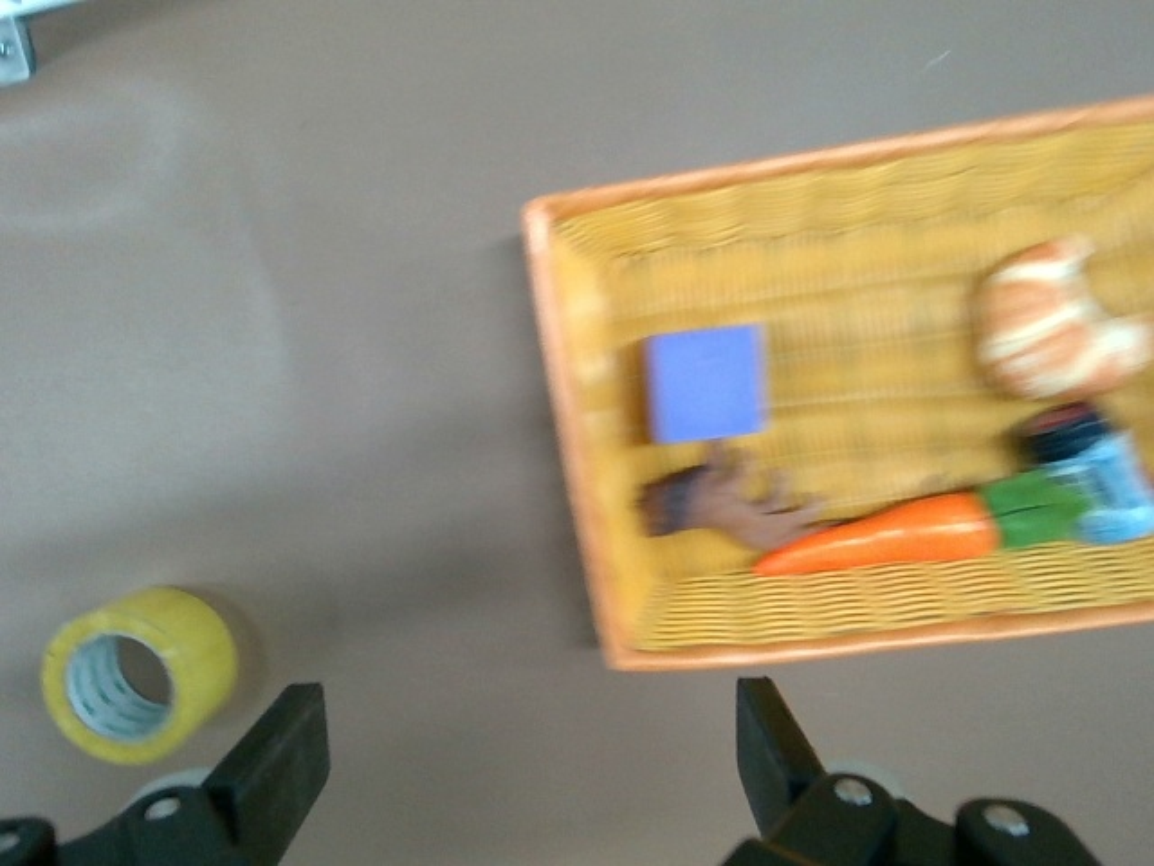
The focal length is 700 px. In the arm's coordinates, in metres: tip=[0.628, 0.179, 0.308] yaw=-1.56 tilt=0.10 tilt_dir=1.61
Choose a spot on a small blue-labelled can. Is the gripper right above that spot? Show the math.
Small blue-labelled can: pixel (1093, 473)
Where the gripper would land: (602, 487)
Offset right in the image ≈ 0.286 m
Offset up in the image ≈ 0.005 m
Image right, in the arm's axes = (cos(yaw), sin(yaw)) = (cos(-1.56), sin(-1.56)) = (0.011, -1.000)
Image up, in the arm's axes = (-sin(yaw), cos(yaw)) = (1.000, 0.011)
Move = offset right × image right + offset up × image up = 0.286 × (0.011, -1.000) + 0.005 × (1.000, 0.011) = (0.008, -0.286) m
New position = tip + move = (0.628, 0.179) + (0.008, -0.286) = (0.636, -0.107) m
Length of the move = √(0.008² + (-0.286)²) = 0.286 m
Lined up (within 0.02 m)? 0.286 ≥ 0.02, so no
